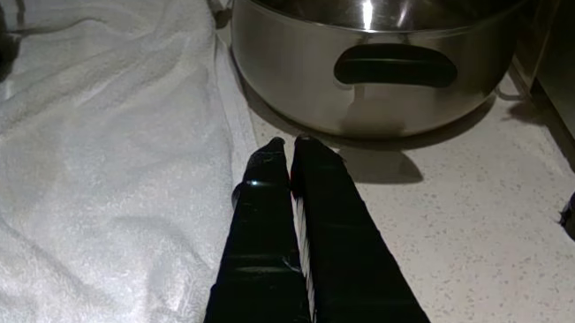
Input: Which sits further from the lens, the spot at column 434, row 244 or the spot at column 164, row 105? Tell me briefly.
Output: The spot at column 164, row 105 is deeper.
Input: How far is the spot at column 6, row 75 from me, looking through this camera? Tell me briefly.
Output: 0.513 meters, roughly.
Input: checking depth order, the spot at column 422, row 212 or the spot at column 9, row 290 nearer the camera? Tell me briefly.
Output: The spot at column 9, row 290 is closer.
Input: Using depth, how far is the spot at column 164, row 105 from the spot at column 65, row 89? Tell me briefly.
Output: Approximately 0.094 meters.
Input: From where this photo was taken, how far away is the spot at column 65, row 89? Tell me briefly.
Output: It's about 0.507 meters away.
